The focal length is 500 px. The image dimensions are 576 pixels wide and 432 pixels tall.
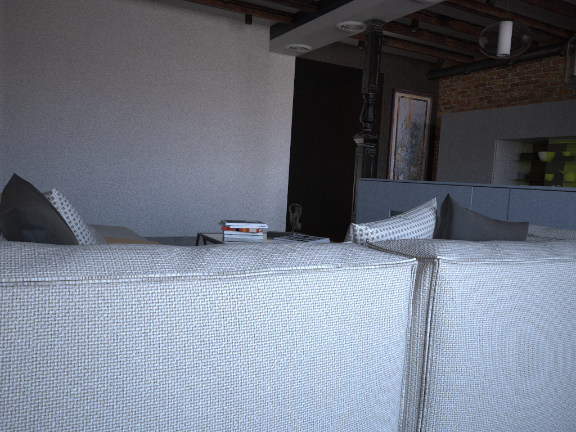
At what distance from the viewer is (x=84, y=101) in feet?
18.0

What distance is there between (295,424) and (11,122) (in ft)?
17.5

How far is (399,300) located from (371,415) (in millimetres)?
243

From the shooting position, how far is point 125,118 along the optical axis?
18.8 feet

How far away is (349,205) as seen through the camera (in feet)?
26.6

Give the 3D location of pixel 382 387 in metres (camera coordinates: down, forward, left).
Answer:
(0.35, 1.05, -0.20)

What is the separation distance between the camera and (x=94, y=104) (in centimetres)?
554

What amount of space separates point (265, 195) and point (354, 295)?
18.7ft

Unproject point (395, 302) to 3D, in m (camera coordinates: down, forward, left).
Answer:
(0.18, 1.06, -0.23)

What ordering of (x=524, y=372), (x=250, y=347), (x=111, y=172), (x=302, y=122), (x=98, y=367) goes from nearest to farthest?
(x=98, y=367) < (x=250, y=347) < (x=524, y=372) < (x=111, y=172) < (x=302, y=122)

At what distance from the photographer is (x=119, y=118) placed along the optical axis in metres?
5.69

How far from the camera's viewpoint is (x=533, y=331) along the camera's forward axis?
4.10ft

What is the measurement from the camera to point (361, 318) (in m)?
1.01

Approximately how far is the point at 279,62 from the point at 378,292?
19.6 ft

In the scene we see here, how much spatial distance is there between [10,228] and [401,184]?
345 cm

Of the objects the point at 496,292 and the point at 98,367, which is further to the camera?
the point at 496,292

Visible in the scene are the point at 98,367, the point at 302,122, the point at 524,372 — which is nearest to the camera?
the point at 98,367

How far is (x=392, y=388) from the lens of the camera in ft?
3.52

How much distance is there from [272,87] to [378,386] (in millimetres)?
5903

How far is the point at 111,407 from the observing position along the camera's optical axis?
2.51 ft

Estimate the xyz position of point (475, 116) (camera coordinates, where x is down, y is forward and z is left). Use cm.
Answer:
(-132, 641, -240)

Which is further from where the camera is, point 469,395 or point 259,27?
point 259,27

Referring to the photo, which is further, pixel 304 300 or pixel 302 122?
pixel 302 122
